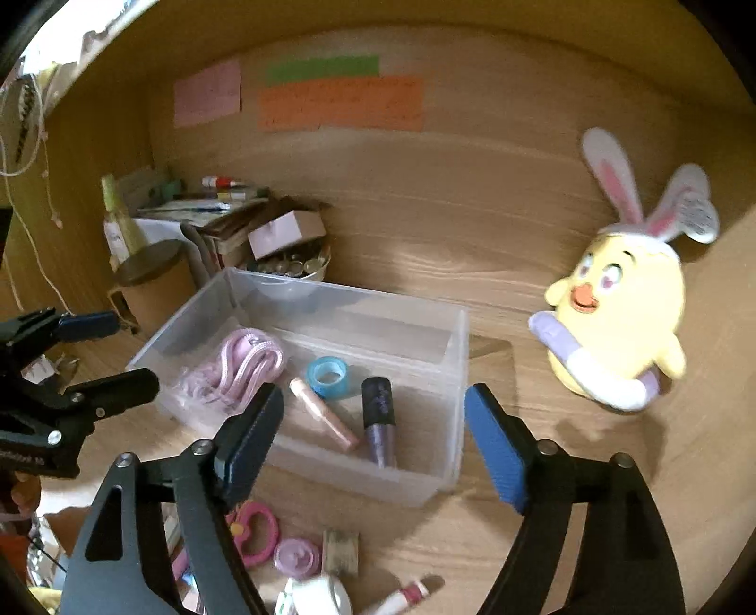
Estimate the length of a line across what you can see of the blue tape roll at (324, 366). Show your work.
True size ≈ 4.0 cm
Edge pixels: (327, 356), (327, 399)
Apparent size = 399 − 356 = 43 px
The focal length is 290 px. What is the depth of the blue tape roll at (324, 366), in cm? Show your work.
Distance = focal length × true size / apparent size = 290 × 4.0 / 43 = 27.0 cm
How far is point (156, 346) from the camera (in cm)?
20.6
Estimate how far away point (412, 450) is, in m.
0.221
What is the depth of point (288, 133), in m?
0.305
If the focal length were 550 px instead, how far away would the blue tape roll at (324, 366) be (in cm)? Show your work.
Distance = focal length × true size / apparent size = 550 × 4.0 / 43 = 51.2 cm
